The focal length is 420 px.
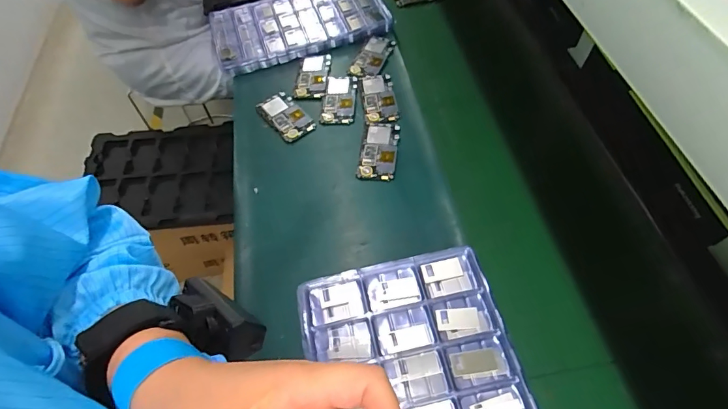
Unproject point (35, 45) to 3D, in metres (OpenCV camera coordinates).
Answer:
(-0.907, -0.439, 1.159)

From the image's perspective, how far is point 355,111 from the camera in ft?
2.469

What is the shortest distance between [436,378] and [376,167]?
37.1 centimetres

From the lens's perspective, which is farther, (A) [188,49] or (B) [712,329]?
(A) [188,49]

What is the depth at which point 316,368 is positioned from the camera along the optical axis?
202 mm

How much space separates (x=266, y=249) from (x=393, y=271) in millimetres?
249

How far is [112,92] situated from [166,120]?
0.797ft

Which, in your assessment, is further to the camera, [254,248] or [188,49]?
[188,49]

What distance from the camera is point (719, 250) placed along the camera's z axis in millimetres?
527

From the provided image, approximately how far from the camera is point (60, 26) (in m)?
1.131

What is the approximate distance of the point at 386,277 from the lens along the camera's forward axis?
0.470 meters

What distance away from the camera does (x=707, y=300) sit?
572mm

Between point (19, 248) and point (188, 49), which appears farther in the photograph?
point (188, 49)

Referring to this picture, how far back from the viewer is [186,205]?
1.046 m

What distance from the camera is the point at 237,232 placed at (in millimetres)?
659

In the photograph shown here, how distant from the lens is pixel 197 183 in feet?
3.449

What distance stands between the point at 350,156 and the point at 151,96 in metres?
0.676

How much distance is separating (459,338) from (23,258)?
36.2 cm

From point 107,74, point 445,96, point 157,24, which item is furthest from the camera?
point 107,74

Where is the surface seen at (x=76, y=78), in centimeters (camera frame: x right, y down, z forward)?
(-86.5, -38.0, 126.3)

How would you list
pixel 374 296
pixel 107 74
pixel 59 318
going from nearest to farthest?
1. pixel 59 318
2. pixel 374 296
3. pixel 107 74

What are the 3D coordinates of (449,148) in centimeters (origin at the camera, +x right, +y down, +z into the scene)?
(14.7, -9.7, 71.9)

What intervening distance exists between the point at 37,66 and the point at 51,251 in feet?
4.380
